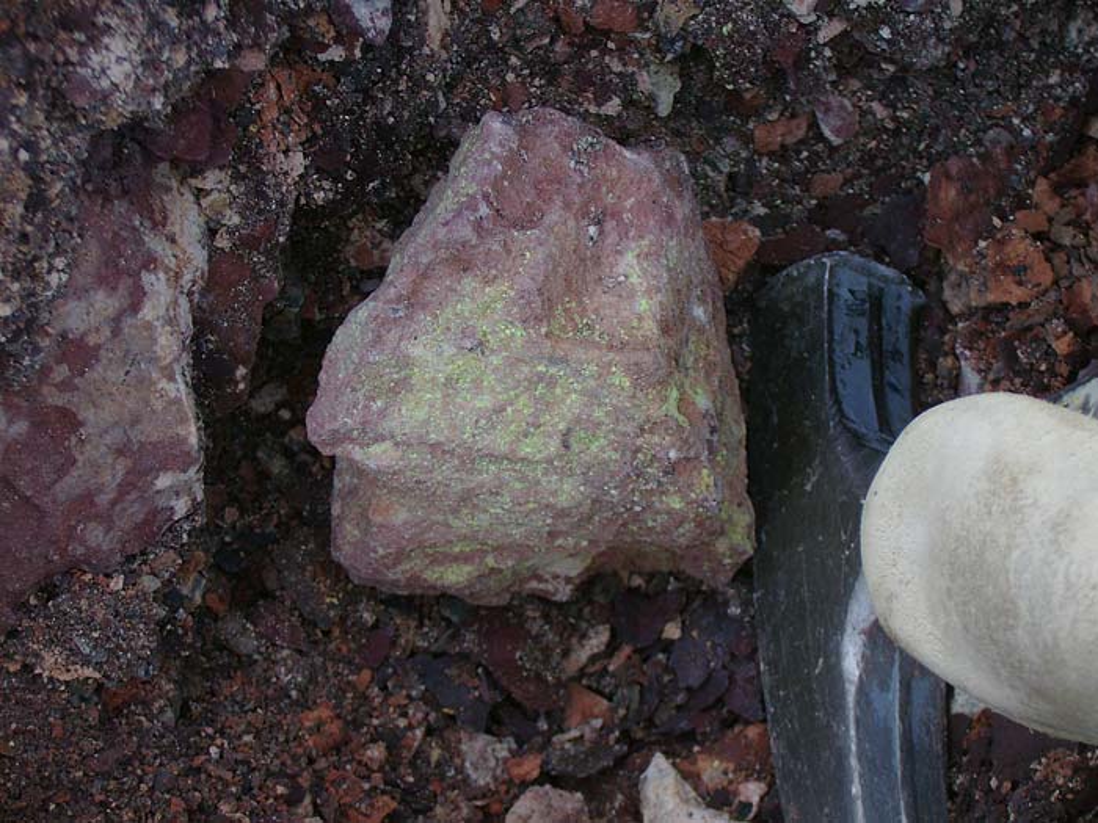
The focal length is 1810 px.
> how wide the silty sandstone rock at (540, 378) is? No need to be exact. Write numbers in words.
nine centimetres
